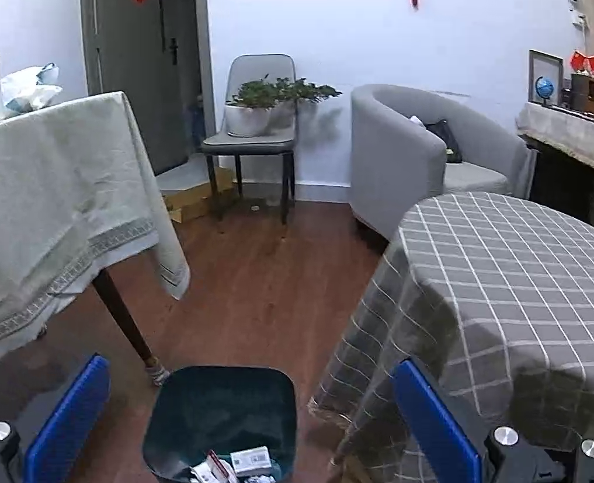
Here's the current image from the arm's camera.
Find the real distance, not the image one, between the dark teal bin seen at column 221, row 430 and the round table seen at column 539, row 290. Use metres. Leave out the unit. 0.62
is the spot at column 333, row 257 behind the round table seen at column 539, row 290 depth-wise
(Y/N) Y
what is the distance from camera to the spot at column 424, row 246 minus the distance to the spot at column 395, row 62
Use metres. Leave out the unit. -1.19
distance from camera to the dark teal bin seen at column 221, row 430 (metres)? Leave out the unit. 0.65
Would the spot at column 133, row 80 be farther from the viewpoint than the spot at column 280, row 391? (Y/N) Y
